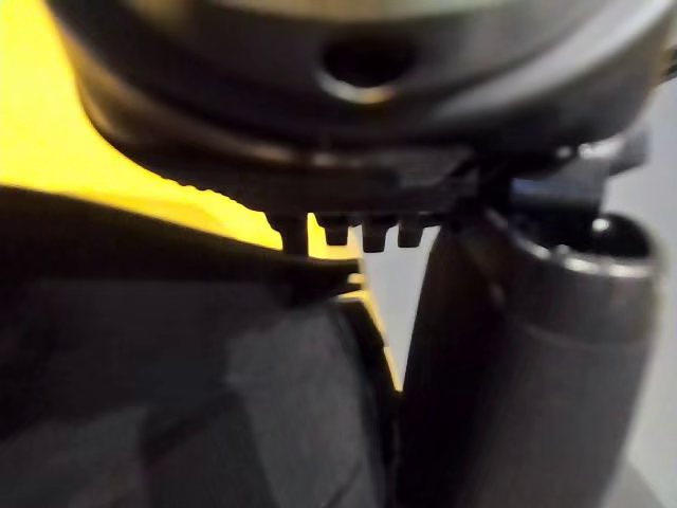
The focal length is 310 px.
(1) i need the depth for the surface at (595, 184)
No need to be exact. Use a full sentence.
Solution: The surface at (595, 184) lies at roughly 2 in from the camera.
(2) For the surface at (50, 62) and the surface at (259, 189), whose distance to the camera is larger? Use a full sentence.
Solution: Comparing the surface at (259, 189) and the surface at (50, 62), the more distant object is the surface at (50, 62).
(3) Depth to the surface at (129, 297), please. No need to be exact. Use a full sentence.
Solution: Seen from the camera, the surface at (129, 297) lies at a depth of 4 in.
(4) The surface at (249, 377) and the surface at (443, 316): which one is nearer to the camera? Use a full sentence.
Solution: Looking at the surface at (249, 377) and the surface at (443, 316), the camera sits closer to the surface at (443, 316).
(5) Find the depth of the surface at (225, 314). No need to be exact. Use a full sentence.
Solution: The distance between the lens and the surface at (225, 314) is 4 in.
